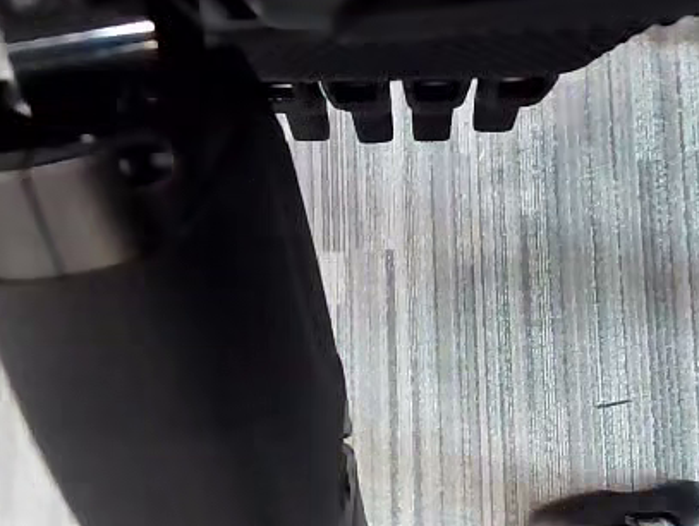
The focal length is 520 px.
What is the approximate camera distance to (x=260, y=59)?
0.051m

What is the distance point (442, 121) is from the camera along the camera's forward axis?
148 millimetres

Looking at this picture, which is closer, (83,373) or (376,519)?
(83,373)

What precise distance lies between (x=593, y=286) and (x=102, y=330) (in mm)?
557

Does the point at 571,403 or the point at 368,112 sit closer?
the point at 368,112

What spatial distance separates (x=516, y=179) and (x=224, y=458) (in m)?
0.556

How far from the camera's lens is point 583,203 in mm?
528

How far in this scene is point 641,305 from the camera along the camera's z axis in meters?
0.508

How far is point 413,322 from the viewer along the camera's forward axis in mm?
615

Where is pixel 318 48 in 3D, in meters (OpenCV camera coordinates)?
(-0.003, -0.021, 0.049)

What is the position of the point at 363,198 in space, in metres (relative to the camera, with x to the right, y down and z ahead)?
(0.018, -0.081, 0.641)

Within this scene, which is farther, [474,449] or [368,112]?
[474,449]

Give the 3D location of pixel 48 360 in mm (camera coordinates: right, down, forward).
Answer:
(-24, 8, 43)

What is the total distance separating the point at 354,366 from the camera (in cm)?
65.1

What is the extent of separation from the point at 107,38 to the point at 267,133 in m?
0.015

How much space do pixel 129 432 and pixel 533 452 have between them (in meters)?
0.585

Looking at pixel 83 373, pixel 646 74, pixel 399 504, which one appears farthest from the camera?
pixel 399 504

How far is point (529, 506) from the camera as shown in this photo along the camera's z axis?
56.2cm

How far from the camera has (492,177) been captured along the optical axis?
1.865 feet

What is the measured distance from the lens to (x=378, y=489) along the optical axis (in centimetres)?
64.0

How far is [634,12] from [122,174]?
4.6cm

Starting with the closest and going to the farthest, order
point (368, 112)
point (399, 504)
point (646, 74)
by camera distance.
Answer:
point (368, 112) < point (646, 74) < point (399, 504)

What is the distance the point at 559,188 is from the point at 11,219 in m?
0.564
